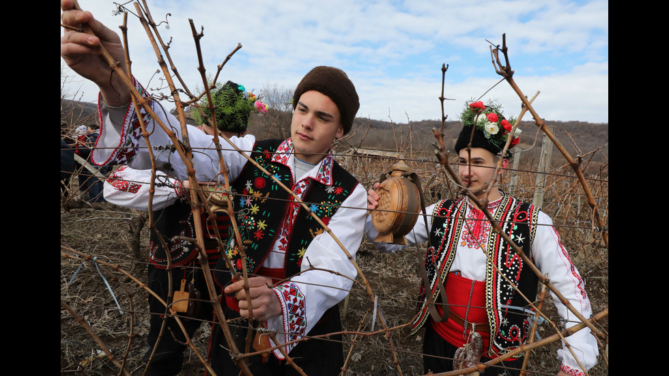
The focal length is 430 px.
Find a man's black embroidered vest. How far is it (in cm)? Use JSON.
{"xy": [502, 262], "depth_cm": 131.0}
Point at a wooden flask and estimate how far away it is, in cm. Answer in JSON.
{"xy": [396, 205], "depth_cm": 101.4}
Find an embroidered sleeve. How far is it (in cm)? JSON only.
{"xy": [119, 133], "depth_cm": 92.7}
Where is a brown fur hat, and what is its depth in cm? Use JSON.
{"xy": [332, 90], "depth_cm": 116.5}
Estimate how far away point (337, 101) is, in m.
1.18
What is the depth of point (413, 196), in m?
1.02
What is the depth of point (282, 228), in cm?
114.6
